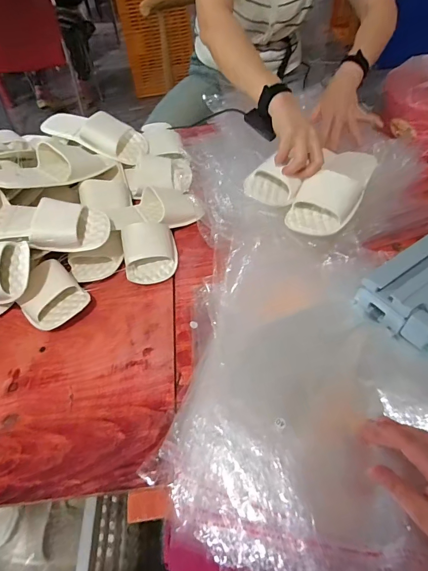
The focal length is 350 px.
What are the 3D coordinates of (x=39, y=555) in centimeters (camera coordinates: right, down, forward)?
(-33.1, 51.0, 66.2)

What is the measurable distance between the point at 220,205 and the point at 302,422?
0.460 meters

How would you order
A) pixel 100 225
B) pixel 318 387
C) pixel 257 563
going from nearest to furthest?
pixel 257 563, pixel 318 387, pixel 100 225

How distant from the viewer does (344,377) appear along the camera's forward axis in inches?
19.02

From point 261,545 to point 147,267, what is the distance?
0.463m

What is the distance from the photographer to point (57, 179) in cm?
69.9

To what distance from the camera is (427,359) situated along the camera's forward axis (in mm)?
496

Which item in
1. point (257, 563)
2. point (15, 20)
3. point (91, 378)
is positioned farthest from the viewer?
point (15, 20)

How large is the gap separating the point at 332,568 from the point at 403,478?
0.394 feet

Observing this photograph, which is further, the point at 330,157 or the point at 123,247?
the point at 330,157

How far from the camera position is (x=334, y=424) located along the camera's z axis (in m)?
0.432

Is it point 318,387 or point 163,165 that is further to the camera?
point 163,165

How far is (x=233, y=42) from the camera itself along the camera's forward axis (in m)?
0.684

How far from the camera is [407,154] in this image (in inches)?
27.80

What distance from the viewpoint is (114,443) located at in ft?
1.544

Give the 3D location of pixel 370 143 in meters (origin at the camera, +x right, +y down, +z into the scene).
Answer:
(0.359, -0.325, 0.802)

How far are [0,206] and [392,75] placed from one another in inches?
38.76

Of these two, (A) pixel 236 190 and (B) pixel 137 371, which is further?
(A) pixel 236 190

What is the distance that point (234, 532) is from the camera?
0.365 m

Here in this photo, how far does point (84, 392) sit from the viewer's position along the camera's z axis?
51.9cm

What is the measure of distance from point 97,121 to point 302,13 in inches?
26.55

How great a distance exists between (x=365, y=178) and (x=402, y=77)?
0.409 m

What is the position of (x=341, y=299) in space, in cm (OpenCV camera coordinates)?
(20.9, 2.4, 57.4)
